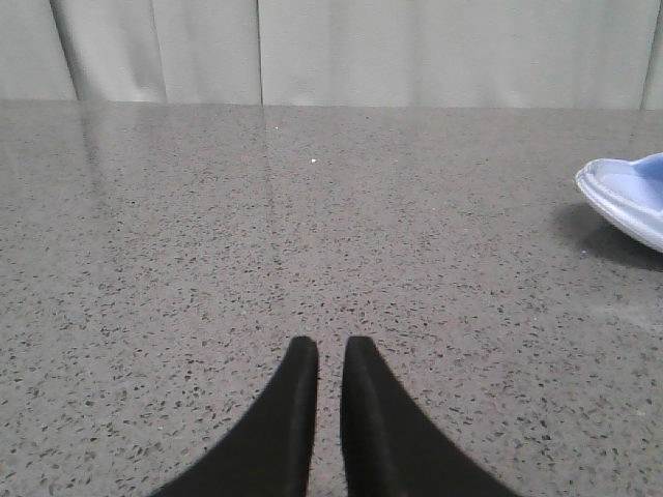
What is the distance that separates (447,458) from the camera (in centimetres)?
7.0

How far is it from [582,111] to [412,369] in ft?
1.552

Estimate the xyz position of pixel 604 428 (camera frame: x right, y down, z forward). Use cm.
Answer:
(10.0, 7.3, 18.9)

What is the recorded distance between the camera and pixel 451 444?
74mm

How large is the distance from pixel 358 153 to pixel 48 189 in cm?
25.3

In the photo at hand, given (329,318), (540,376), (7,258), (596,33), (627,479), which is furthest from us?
(596,33)

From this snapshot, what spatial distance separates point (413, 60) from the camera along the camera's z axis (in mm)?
582

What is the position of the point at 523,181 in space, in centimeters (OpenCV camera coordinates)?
(14.9, -3.6, 39.8)

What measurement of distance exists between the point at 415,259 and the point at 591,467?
5.61 inches

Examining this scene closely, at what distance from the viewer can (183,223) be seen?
1.115 feet

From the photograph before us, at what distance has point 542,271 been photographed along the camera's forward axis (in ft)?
0.926

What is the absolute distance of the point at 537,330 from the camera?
238 mm

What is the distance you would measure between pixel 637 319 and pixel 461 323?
84 millimetres

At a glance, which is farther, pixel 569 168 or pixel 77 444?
pixel 569 168

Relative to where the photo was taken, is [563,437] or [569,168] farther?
[569,168]

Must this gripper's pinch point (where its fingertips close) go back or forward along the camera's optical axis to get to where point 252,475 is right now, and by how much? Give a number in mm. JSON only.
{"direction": "back", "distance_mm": 53}

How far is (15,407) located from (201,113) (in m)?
0.436

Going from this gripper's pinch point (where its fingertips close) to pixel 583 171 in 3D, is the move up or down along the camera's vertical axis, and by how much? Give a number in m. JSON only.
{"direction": "up", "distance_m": 0.067}

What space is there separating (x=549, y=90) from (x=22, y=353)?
56.1cm

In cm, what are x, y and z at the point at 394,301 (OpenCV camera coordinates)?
(3.2, 3.7, 25.9)

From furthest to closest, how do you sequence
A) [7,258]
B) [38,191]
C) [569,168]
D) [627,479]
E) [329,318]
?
1. [569,168]
2. [38,191]
3. [7,258]
4. [329,318]
5. [627,479]

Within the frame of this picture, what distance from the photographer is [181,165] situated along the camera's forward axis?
43.7 cm

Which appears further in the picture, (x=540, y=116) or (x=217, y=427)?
(x=540, y=116)

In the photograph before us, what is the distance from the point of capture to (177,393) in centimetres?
20.5

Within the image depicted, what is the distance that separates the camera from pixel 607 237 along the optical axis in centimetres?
31.6

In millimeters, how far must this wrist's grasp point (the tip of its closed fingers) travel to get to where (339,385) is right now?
97

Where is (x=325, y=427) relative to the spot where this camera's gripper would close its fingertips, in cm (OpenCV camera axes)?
(-0.2, 4.1, 7.4)
